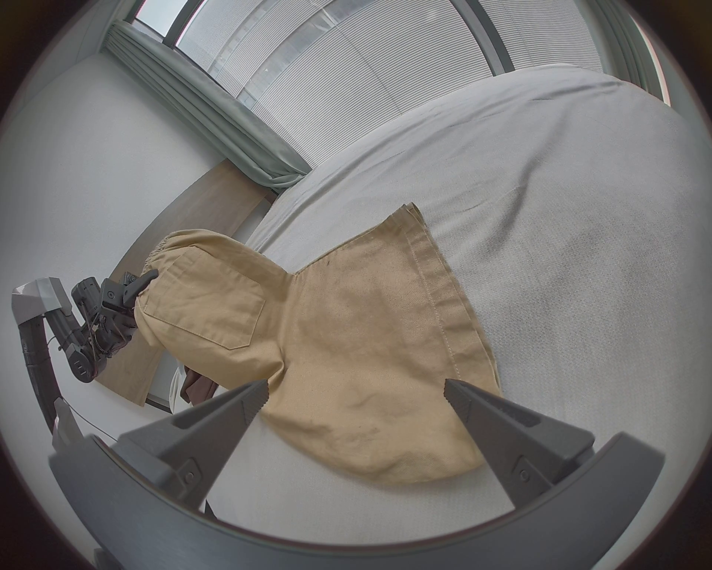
From the viewpoint of this photo, the point at (232, 163) is 1.029 meters away.
The distance from the camera to the point at (352, 454) is 0.116 meters.
The direct distance between the point at (347, 408) and the point at (258, 165) works out to 1.404 meters.
The point at (258, 165) lies at roughly 1.045 meters from the camera.
Of the point at (347, 408) and the point at (385, 146), the one sitting further away is the point at (385, 146).
Measured from the camera, the farther of the point at (377, 443) and the point at (486, 251) is the point at (486, 251).
The estimated distance from the point at (385, 146) to the point at (486, 251) is 0.524 meters.
